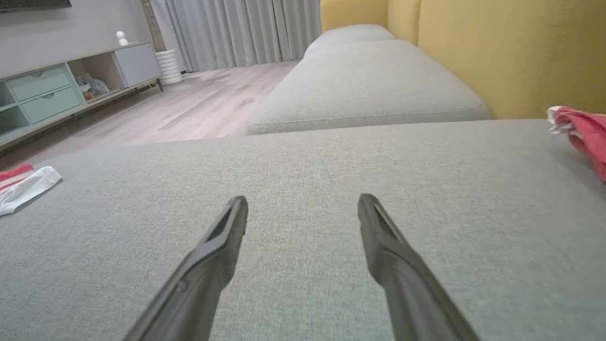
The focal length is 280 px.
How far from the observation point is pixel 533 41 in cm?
48.8

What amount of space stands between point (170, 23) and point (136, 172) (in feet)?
13.26

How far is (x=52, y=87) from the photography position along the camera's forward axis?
6.024 ft

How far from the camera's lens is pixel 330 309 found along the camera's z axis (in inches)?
6.83

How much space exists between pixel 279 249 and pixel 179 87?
10.540 feet

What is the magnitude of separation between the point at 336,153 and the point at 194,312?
29.8cm

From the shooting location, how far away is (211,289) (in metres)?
0.07

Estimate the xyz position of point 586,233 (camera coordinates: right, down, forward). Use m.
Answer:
(0.212, 0.047, 0.198)

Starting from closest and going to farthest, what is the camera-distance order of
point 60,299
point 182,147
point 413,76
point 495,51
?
point 60,299
point 182,147
point 495,51
point 413,76

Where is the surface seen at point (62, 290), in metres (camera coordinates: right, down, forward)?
(-0.200, 0.100, 0.215)

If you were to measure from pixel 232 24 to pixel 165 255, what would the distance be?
3899 millimetres

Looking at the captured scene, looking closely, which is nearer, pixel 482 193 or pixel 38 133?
pixel 482 193

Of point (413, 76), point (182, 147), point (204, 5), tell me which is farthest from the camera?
point (204, 5)

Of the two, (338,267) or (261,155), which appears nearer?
(338,267)

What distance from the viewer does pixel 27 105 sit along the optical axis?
168.3cm

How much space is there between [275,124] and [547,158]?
1.591 ft

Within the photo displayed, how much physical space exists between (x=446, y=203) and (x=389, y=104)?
1.327 feet

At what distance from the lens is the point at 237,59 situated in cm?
373.0

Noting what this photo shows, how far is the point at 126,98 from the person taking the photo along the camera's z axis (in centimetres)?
290.1

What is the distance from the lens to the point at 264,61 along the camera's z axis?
145.10 inches

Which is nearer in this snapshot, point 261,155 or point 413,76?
point 261,155

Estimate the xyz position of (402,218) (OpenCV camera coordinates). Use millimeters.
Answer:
(83, 41, 231)

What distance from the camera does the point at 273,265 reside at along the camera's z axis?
0.21 meters
